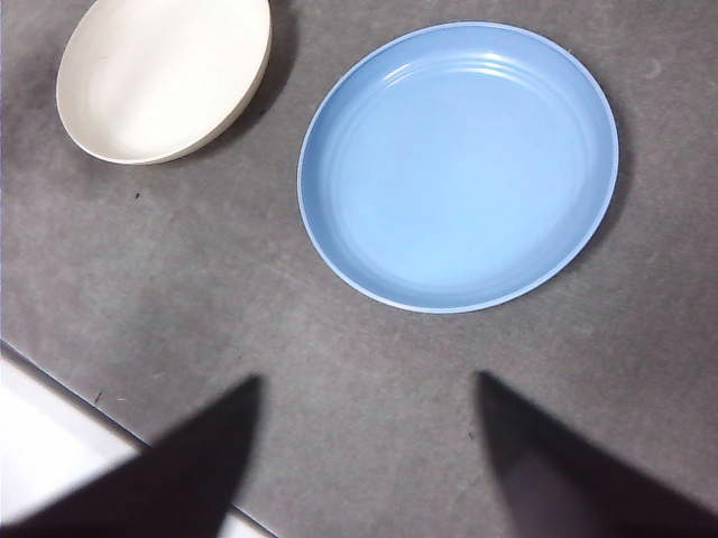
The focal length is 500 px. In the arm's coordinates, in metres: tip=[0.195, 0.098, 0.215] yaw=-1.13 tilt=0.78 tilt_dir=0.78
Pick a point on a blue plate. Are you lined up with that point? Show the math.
Blue plate: pixel (460, 156)
Going straight down, the gripper lands at: (470, 427)
Gap right in the picture: about 0.007 m
Gap up in the picture: about 0.174 m
Picture right, in the arm's axes = (cos(yaw), sin(yaw)) = (cos(-1.13), sin(-1.13)) = (0.427, -0.904)
Picture up, in the arm's axes = (-sin(yaw), cos(yaw)) = (0.904, 0.427)
Move = gap right * picture right + gap up * picture up = 0.007 * (0.427, -0.904) + 0.174 * (0.904, 0.427) = (0.160, 0.068) m
Target = tip + move = (0.195, 0.098) + (0.160, 0.068) = (0.355, 0.166) m
Distance to move = sqrt(0.160^2 + 0.068^2) = 0.174 m
Lined up (within 0.02 m)? 0.174 >= 0.02, so no
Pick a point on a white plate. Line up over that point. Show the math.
White plate: pixel (158, 75)
Going straight down, the gripper lands at: (470, 427)
Gap right in the picture: about -0.232 m
Gap up in the picture: about 0.277 m
Picture right, in the arm's axes = (cos(yaw), sin(yaw)) = (cos(-1.13), sin(-1.13)) = (0.427, -0.904)
Picture up, in the arm's axes = (-sin(yaw), cos(yaw)) = (0.904, 0.427)
Move = gap right * picture right + gap up * picture up = -0.232 * (0.427, -0.904) + 0.277 * (0.904, 0.427) = (0.151, 0.328) m
Target = tip + move = (0.195, 0.098) + (0.151, 0.328) = (0.346, 0.426) m
Distance to move = sqrt(0.151^2 + 0.328^2) = 0.361 m
Already lined up (within 0.02 m)? 0.361 >= 0.02, so no
